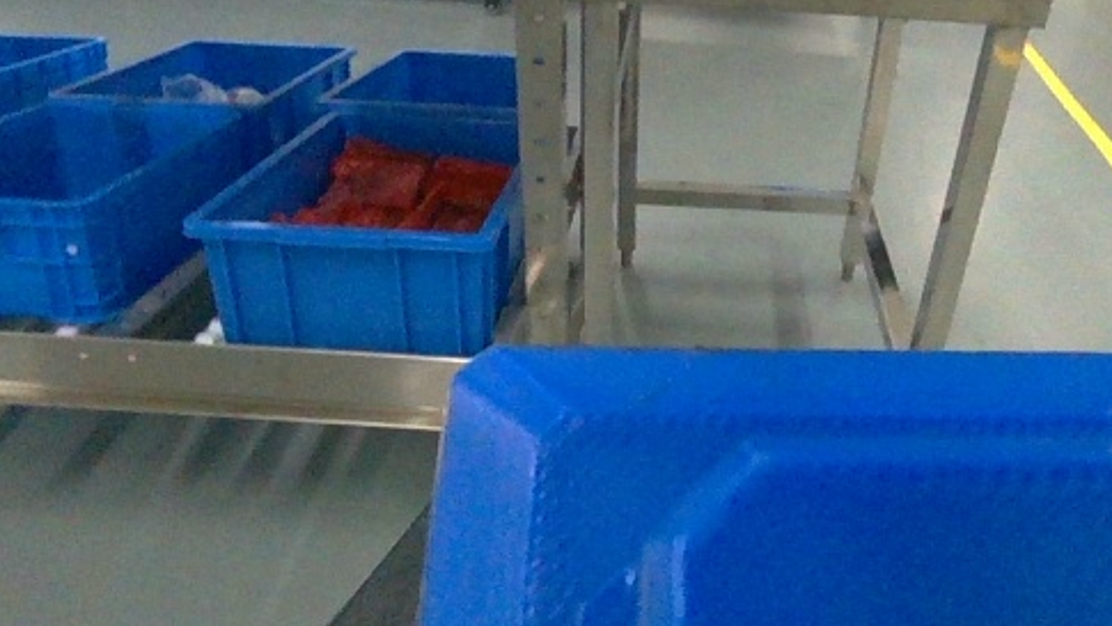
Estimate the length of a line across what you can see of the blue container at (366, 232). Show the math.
True size ≈ 37.7 cm
Edges: (189, 232), (521, 232)
Size in the image = 521 − 189 = 332 px
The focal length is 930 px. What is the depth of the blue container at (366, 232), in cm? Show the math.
Distance = focal length × true size / size in the image = 930 × 37.7 / 332 = 105.6 cm
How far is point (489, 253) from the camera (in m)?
1.078
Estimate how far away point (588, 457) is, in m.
0.074
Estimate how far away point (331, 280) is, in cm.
107.0
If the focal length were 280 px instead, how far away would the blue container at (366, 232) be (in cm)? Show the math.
Distance = focal length × true size / size in the image = 280 × 37.7 / 332 = 31.8 cm
